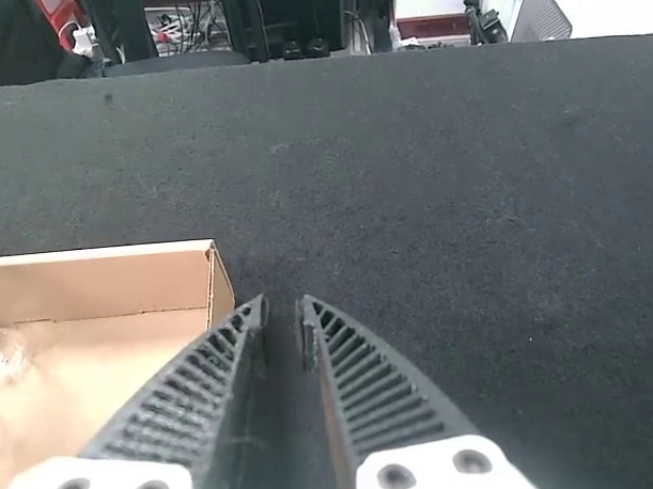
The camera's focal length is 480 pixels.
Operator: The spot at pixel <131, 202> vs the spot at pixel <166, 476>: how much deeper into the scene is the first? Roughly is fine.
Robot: About 0.24 m
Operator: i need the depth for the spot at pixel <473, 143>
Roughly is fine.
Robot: About 0.32 m
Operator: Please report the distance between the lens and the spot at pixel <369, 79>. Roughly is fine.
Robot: About 0.37 m
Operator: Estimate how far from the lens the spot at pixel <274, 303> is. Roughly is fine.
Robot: About 0.26 m
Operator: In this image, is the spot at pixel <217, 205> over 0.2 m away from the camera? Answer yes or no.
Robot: Yes
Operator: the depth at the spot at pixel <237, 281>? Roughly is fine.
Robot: About 0.27 m
